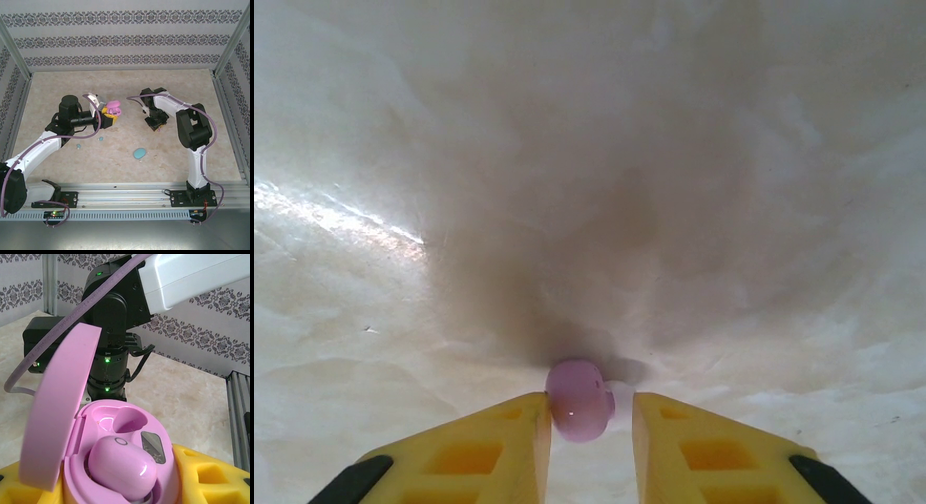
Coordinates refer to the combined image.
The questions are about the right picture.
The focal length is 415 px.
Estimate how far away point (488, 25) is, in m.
0.06
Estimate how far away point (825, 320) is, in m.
0.11
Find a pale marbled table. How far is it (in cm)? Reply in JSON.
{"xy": [590, 157], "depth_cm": 7.4}
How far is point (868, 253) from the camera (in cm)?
9.9
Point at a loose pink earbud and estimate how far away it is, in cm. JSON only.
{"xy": [580, 399], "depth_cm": 9.4}
